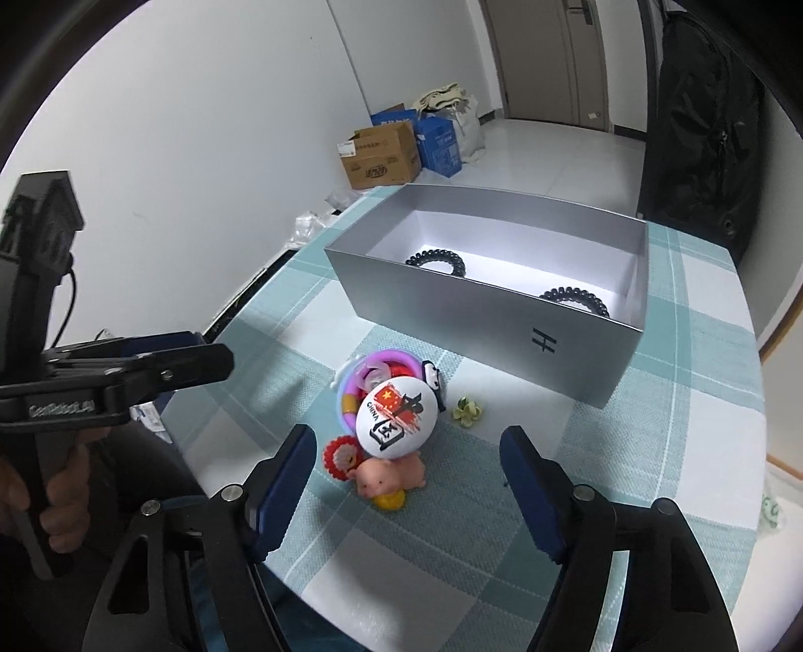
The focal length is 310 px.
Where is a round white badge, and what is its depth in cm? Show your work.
Position in the image: (397, 417)
Opposite edges: (356, 435), (436, 399)
Span in pixels = √((436 − 356)² + (435 − 399)²) = 88 px
Physical span ≈ 4.2 cm
Depth = focal length × physical span / span in pixels = 310 × 4.2 / 88 = 14.8 cm
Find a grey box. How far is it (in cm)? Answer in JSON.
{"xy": [520, 245], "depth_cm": 20.8}
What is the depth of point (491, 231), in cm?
21.4
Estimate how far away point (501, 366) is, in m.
0.17
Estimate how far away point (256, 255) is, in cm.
98.3
